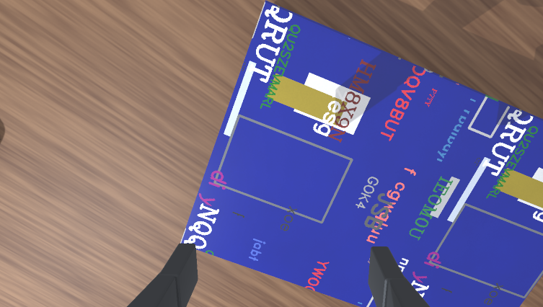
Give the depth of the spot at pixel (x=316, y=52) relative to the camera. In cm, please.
Approx. 17.0cm

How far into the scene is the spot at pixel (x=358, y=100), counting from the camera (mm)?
Approx. 175mm

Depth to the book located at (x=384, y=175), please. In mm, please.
Approx. 186mm

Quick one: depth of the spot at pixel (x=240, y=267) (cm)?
Approx. 24.1cm

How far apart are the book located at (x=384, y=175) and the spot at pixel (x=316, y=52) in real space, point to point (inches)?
Approx. 3.0in

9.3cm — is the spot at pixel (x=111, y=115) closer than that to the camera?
No

